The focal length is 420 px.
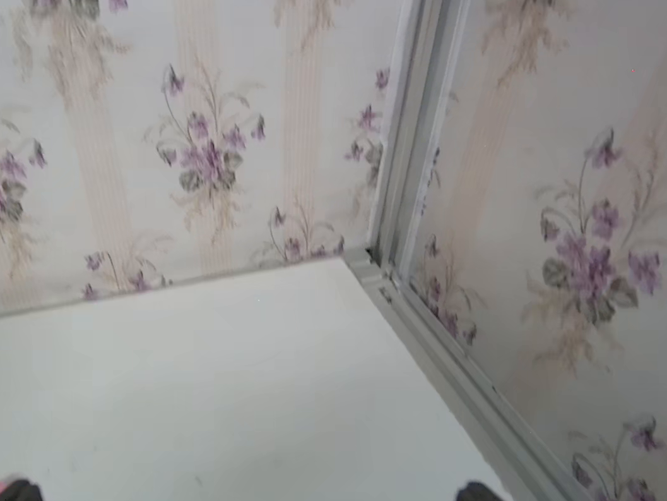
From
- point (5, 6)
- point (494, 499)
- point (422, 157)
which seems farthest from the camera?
point (422, 157)

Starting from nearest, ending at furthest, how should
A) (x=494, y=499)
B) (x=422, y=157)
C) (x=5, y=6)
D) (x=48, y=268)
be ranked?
(x=494, y=499) < (x=5, y=6) < (x=48, y=268) < (x=422, y=157)

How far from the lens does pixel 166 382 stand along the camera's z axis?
340mm

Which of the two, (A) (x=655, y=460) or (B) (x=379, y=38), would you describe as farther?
(B) (x=379, y=38)

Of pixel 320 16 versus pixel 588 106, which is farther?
pixel 320 16

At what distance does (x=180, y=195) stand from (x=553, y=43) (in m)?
0.35

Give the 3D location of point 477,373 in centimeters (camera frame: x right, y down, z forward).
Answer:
(13.9, 11.7, 47.5)

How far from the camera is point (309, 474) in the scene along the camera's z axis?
0.30 metres

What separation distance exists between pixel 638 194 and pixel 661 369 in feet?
0.36

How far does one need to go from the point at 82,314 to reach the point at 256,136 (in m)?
0.25

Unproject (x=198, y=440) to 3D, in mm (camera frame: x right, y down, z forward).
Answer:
(-102, 134, 304)

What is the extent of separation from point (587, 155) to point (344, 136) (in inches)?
8.68

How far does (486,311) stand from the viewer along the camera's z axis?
1.533 feet

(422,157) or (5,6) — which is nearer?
(5,6)

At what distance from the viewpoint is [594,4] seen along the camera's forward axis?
342 millimetres

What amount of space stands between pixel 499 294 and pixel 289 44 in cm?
30.1

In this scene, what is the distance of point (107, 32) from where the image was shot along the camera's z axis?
1.127 feet

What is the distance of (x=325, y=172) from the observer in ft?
1.66

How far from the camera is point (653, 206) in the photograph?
0.33m

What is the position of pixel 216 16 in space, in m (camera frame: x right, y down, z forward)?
(-0.108, -0.199, 0.378)

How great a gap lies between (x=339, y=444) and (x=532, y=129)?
283 mm

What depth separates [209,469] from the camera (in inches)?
11.35

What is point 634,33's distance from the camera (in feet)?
1.06
